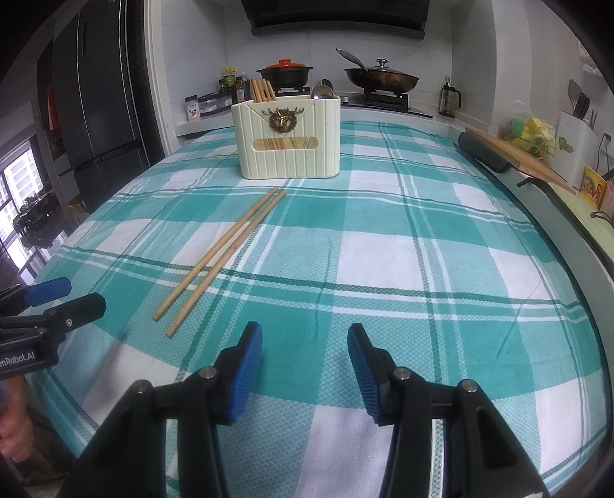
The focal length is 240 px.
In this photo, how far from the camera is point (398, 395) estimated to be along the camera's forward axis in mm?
65

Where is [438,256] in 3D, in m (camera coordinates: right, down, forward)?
(0.136, -0.008, 0.208)

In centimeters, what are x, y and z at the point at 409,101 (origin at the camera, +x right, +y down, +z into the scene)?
(57.9, -88.9, 95.7)

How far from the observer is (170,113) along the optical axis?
680 mm

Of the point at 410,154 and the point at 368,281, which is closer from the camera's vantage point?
the point at 368,281

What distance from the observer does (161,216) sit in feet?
0.963

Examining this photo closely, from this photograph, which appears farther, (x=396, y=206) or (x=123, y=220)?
(x=123, y=220)

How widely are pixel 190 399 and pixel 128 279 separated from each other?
0.684 ft

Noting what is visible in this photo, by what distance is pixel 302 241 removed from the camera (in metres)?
0.233

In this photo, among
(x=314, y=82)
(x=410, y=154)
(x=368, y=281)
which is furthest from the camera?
(x=314, y=82)

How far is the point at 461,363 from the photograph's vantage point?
12.8cm

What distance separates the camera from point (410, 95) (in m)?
0.931

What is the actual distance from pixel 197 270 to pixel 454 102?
51.33 inches

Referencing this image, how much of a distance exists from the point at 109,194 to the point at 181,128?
65.3cm

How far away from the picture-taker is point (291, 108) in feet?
0.883

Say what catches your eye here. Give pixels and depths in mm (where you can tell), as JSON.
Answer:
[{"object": "orange lid", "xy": [284, 64], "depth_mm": 732}, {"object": "lidded wok", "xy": [380, 79], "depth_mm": 652}, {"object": "holder", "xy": [288, 142], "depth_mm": 306}, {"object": "cutting board", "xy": [518, 157]}]

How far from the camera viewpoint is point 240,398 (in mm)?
75
